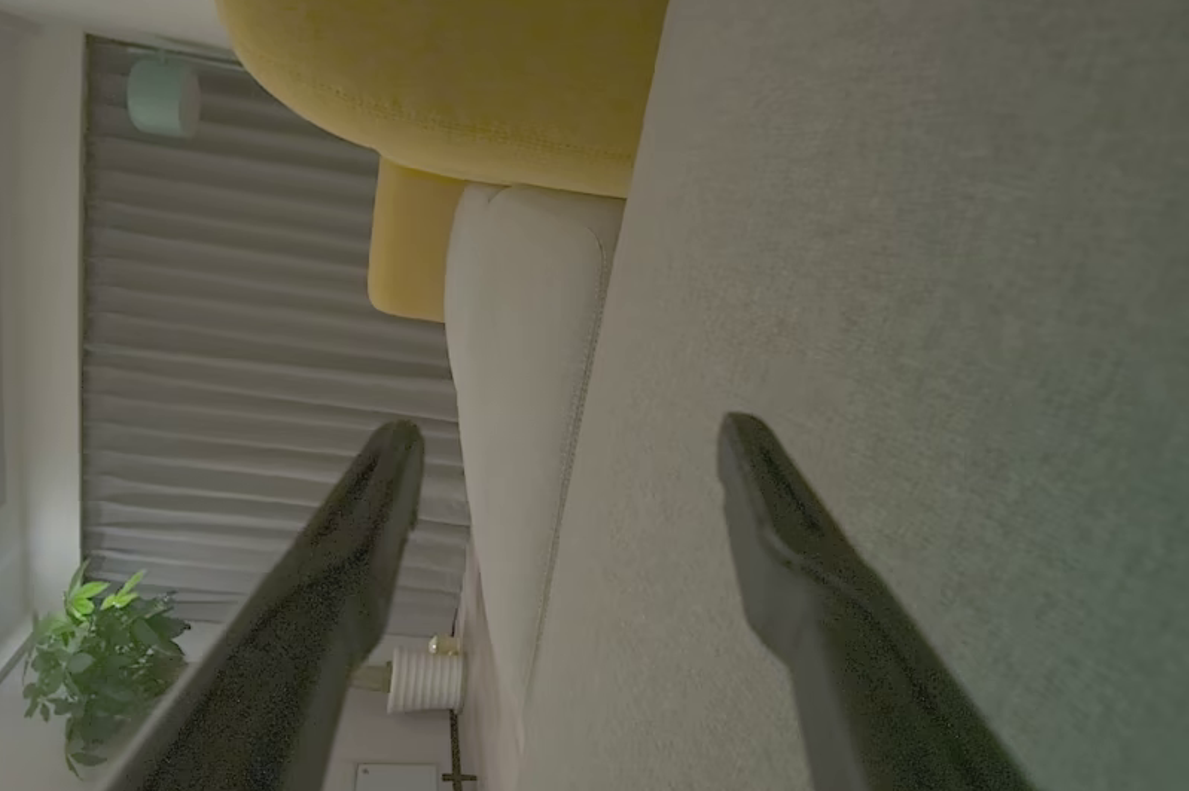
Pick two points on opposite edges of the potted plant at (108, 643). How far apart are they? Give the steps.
Actual span ~ 69.4 cm
Opposite edges: (43, 717), (151, 596)
Apparent span = sqrt((151 - 43)**2 + (717 - 596)**2) = 162 px
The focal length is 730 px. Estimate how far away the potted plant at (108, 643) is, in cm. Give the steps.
Distance from the camera = focal length * actual span / apparent span = 730 * 69.4 / 162 = 312.7 cm
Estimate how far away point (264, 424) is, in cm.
395.8
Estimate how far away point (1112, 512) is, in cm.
12.5
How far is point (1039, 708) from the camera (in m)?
0.133
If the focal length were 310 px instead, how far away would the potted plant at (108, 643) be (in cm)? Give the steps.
Distance from the camera = focal length * actual span / apparent span = 310 * 69.4 / 162 = 132.8 cm
